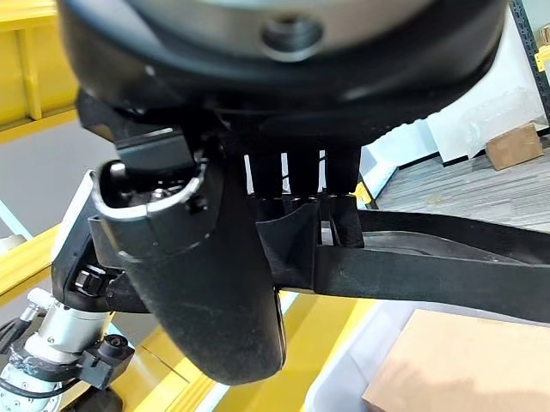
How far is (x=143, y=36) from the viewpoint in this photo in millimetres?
45

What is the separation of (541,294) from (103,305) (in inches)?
11.79

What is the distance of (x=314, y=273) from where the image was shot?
0.116 meters

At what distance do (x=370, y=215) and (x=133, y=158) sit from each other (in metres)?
0.145

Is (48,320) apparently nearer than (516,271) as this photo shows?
No

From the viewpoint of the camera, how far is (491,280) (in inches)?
4.16

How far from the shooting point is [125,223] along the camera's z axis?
65 mm

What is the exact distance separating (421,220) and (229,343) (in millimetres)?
139

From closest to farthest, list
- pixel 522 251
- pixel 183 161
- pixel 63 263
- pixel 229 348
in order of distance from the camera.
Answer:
pixel 183 161 < pixel 229 348 < pixel 522 251 < pixel 63 263

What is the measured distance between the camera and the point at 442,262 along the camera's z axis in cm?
10.6

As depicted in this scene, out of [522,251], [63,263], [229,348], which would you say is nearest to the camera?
[229,348]

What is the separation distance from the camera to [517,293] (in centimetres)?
10.5

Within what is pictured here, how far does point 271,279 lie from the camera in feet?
0.303

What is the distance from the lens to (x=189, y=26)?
0.148 ft

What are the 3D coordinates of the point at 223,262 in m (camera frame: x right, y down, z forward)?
(-0.015, 0.014, 0.075)

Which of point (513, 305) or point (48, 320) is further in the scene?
point (48, 320)

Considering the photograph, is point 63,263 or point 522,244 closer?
point 522,244

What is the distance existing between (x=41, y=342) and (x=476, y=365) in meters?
0.623

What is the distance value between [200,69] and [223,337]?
0.076 metres

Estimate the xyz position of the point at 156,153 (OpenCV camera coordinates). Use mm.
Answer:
(-30, -16, 65)

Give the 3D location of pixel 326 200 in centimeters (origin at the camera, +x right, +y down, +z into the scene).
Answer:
(2.8, -0.8, 14.0)

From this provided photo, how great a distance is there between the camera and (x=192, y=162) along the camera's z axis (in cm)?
6.6
